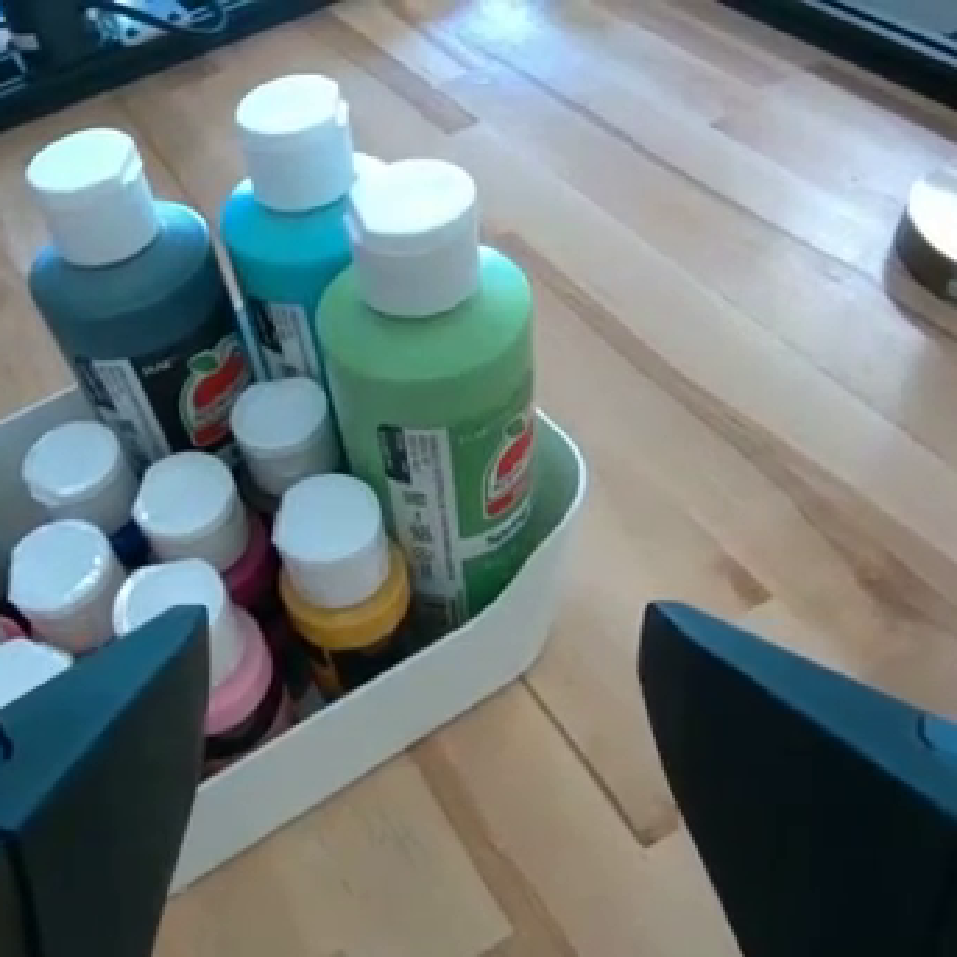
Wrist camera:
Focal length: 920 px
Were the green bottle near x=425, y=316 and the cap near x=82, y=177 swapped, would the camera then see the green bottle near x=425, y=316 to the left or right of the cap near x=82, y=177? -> left
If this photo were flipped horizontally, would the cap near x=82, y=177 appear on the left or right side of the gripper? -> right
